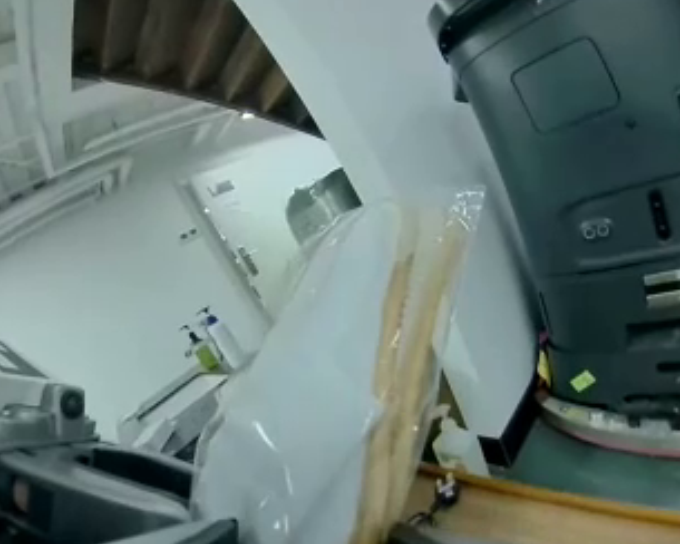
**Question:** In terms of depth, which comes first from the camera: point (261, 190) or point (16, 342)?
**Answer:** Point (16, 342), it seems.

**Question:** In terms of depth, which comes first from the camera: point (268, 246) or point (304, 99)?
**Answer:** Point (304, 99), it seems.

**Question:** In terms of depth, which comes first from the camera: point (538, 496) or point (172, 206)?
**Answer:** Point (538, 496), it seems.

